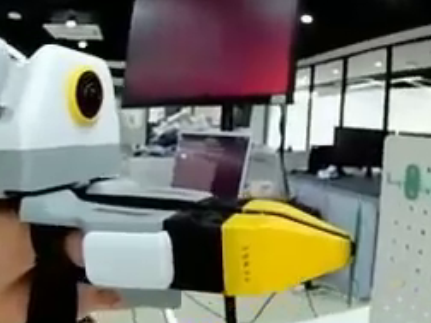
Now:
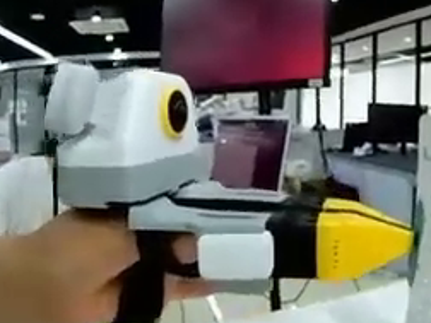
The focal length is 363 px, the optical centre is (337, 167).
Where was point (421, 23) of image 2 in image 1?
[392, 48]
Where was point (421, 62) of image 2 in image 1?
[391, 87]
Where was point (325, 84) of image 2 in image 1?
[289, 102]
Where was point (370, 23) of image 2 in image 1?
[341, 46]
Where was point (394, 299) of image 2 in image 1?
out of view
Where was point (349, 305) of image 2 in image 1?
out of view
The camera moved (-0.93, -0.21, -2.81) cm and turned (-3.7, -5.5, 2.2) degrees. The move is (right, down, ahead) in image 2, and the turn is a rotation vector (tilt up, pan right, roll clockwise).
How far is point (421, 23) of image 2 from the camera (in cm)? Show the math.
Same point in image 1: (392, 48)
Lens distortion: too large to triangulate
Depth by eye: about 458.6 cm
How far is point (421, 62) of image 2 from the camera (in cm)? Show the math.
Same point in image 1: (391, 87)
Lens distortion: too large to triangulate
Depth by eye: about 465.0 cm
